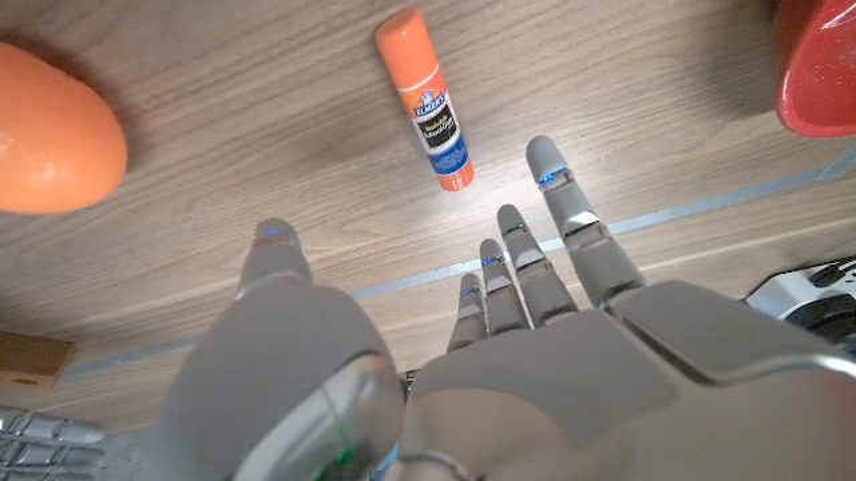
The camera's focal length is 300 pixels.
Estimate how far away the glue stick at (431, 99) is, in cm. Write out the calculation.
Physical span ≈ 2.6 cm
Edges: (405, 109), (448, 94)
Span in the image = sqrt((448 - 405)^2 + (109 - 94)^2) = 46 px
Depth = focal length * physical span / span in the image = 300 * 2.6 / 46 = 17.0 cm
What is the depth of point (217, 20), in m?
0.154
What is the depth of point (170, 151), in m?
0.202
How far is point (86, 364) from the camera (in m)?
0.398
